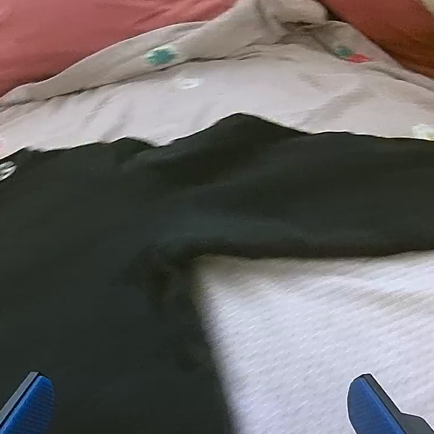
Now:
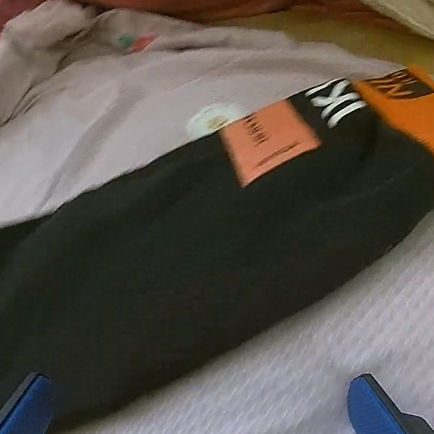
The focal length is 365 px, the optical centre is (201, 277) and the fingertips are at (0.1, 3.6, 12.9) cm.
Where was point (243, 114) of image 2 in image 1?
out of view
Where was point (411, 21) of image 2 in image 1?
out of view
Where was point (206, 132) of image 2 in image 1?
[426, 138]
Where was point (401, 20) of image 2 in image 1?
out of view
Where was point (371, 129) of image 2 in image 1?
out of view
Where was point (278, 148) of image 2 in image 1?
out of view
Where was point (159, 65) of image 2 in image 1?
[385, 81]
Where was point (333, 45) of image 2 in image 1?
out of view
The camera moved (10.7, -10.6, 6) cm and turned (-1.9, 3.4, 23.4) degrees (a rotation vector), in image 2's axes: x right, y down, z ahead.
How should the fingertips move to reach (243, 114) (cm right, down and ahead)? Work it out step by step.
In image 1: out of view, so can't triangulate
Depth by eye ≈ 18.5 cm
Right of the camera ≈ 2.3 cm
Down from the camera ≈ -8.9 cm
Offset = (right, down, depth) - fingertips = (2.3, -8.9, 18.5) - (0.1, 3.6, 12.9) = (2.2, -12.5, 5.6) cm
Between the fingers? no
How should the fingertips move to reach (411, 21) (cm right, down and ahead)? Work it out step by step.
In image 1: out of view, so can't triangulate
Depth by eye ≈ 15.7 cm
Right of the camera ≈ 13.1 cm
Down from the camera ≈ -16.0 cm
Offset = (right, down, depth) - fingertips = (13.1, -16.0, 15.7) - (0.1, 3.6, 12.9) = (13.0, -19.6, 2.8) cm
Between the fingers? no
